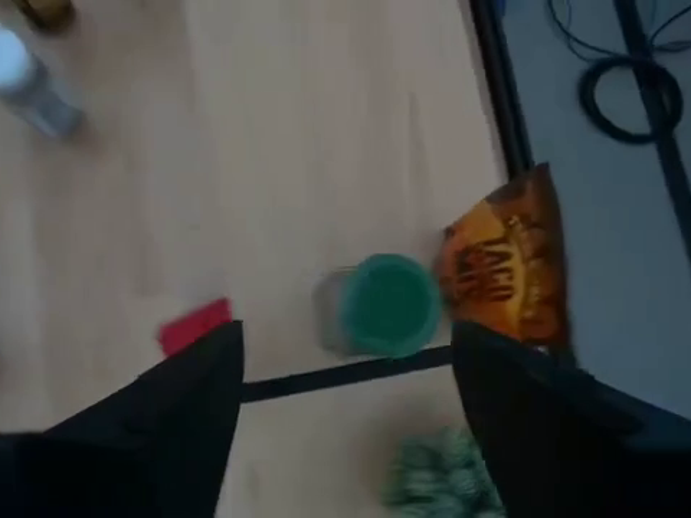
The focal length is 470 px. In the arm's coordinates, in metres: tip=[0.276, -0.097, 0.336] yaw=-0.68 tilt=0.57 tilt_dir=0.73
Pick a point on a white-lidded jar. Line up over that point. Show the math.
White-lidded jar: at (5, 66)
Spot straight below the gripper: (293, 350)
Error right in the picture ≈ -0.212 m
Error up in the picture ≈ 0.205 m
Picture right, in the arm's axes = (cos(yaw), sin(yaw)) = (cos(-0.68), sin(-0.68)) = (0.778, -0.629)
Picture up, in the arm's axes = (-sin(yaw), cos(yaw)) = (0.629, 0.778)
Move = error right * picture right + error up * picture up = -0.212 * (0.778, -0.629) + 0.205 * (0.629, 0.778) = (-0.036, 0.293) m
Goal = tip + move = (0.276, -0.097) + (-0.036, 0.293) = (0.240, 0.196) m
Length of the move = sqrt((-0.036)^2 + 0.293^2) = 0.295 m
Lined up before the move (within 0.02 m)? 0.295 >= 0.02, so no
